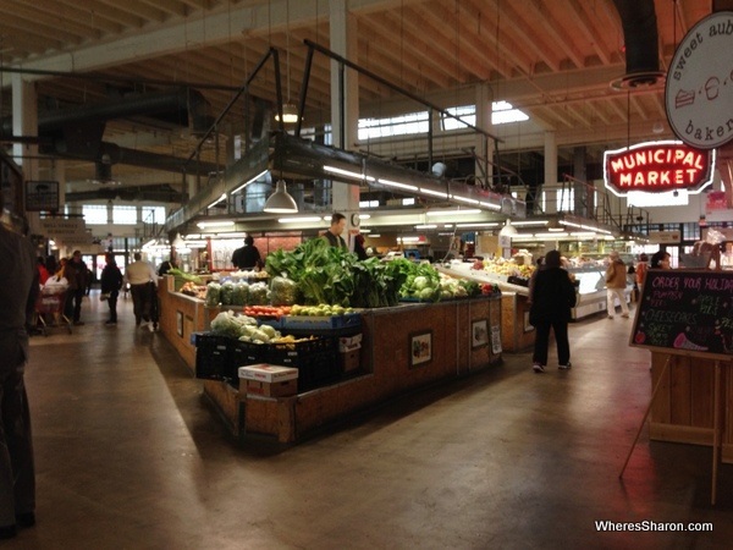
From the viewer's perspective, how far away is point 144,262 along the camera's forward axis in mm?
14523

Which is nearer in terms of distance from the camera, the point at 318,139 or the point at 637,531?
the point at 637,531

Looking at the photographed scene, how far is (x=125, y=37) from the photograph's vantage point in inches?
535

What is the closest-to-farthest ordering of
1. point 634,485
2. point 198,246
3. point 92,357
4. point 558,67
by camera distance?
point 634,485
point 92,357
point 558,67
point 198,246

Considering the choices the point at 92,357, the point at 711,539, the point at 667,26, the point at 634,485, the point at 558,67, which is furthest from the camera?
the point at 558,67

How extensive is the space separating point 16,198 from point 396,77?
9119mm

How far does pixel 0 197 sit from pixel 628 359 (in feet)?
27.7

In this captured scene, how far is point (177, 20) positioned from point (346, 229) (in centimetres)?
584

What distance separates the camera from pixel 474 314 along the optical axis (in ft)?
28.5

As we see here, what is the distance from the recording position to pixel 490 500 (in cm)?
408

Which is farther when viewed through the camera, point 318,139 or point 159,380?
point 318,139

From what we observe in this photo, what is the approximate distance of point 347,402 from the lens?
6.09 metres

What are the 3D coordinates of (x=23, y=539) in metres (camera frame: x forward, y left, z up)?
(3.61, 1.96, -1.51)

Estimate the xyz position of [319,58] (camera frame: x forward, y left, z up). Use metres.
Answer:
(14.40, 1.07, 4.94)

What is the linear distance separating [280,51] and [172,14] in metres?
2.45

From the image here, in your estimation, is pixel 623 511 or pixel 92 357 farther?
pixel 92 357

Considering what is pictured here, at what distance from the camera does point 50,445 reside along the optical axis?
17.8 feet

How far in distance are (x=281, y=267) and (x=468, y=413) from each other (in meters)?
2.71

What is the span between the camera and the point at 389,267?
24.7ft

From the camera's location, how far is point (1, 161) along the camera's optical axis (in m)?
8.45

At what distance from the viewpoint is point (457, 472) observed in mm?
4602

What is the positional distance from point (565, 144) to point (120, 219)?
2656 cm

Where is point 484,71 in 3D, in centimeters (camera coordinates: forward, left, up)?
(1573, -293, 506)
